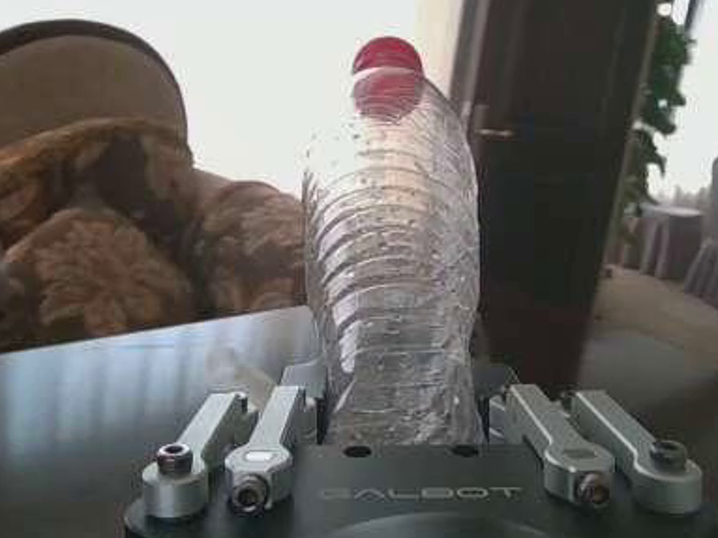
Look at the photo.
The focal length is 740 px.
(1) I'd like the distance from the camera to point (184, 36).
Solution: 2.60 meters
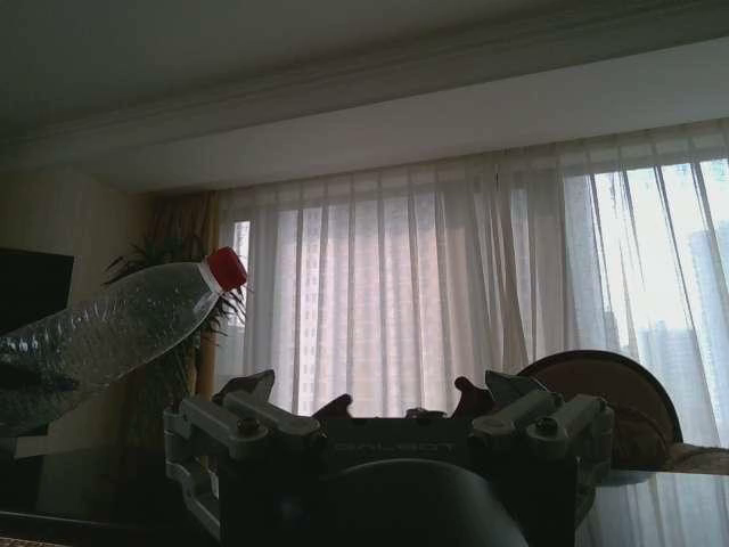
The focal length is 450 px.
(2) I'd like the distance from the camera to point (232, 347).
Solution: 3.03 meters
